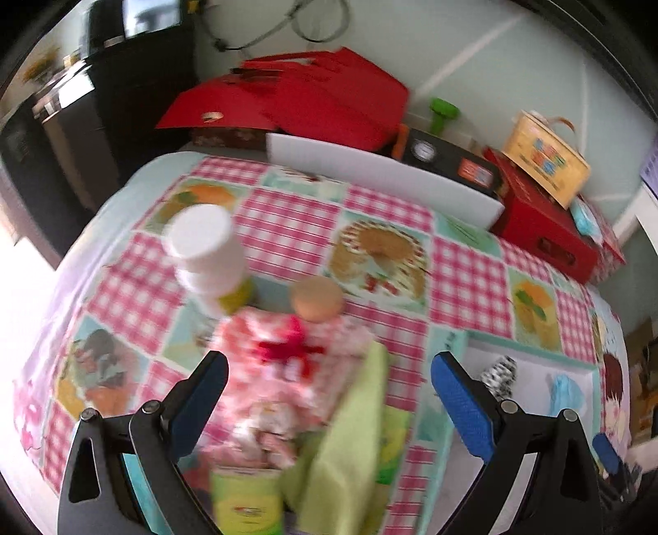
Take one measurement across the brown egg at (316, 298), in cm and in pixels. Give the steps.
Actual span ≈ 4.9 cm
Opposite edges: (291, 303), (343, 294)
Apparent span = √((343 − 291)² + (303 − 294)²) = 53 px
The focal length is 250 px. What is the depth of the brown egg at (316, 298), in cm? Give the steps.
Depth = focal length × actual span ÷ apparent span = 250 × 4.9 ÷ 53 = 23.1 cm
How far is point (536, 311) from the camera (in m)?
0.27
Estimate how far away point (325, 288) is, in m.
0.24
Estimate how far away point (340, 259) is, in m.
0.27
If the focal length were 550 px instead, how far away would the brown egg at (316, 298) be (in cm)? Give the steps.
Depth = focal length × actual span ÷ apparent span = 550 × 4.9 ÷ 53 = 50.8 cm
